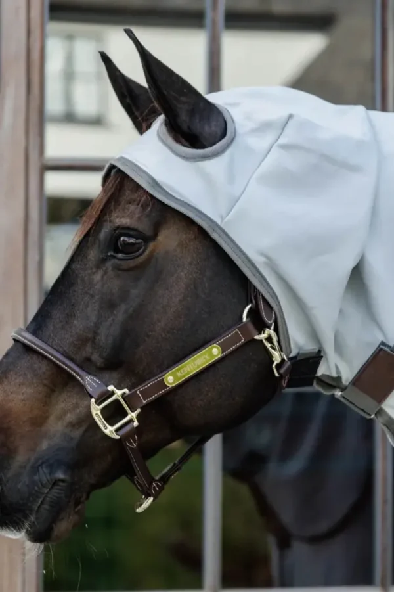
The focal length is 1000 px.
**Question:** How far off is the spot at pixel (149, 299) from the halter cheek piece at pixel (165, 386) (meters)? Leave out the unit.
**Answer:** 0.1

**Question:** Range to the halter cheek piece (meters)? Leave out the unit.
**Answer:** 1.3

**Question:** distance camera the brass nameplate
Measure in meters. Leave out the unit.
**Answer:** 1.3

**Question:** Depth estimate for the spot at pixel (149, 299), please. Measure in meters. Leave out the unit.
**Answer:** 1.3

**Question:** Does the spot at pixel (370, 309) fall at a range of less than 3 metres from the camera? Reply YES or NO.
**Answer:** YES.

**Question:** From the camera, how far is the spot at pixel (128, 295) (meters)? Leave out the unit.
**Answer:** 1.3

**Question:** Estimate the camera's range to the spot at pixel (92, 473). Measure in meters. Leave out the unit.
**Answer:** 1.4

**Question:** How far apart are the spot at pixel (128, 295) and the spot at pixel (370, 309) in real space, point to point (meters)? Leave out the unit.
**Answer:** 0.3

